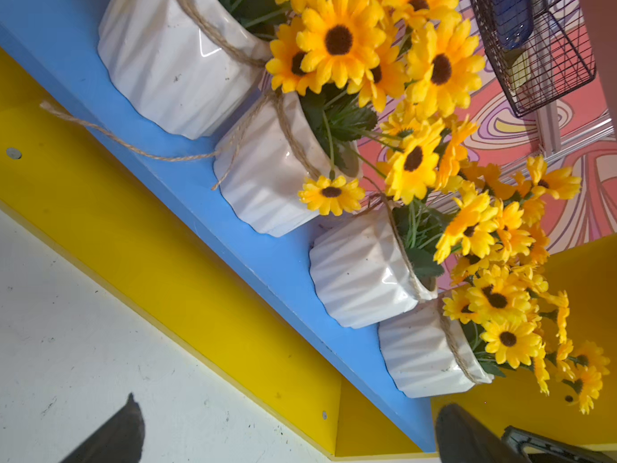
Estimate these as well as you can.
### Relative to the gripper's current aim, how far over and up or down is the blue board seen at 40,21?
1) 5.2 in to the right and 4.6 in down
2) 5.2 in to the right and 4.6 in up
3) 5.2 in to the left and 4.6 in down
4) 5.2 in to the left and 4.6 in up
4

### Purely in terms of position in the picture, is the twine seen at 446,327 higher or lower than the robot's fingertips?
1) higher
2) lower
1

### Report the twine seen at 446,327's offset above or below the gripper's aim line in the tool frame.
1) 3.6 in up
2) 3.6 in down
2

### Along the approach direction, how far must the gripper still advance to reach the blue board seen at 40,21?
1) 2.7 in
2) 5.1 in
2

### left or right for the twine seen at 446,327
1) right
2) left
1

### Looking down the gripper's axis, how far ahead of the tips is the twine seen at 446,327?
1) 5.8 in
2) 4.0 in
1

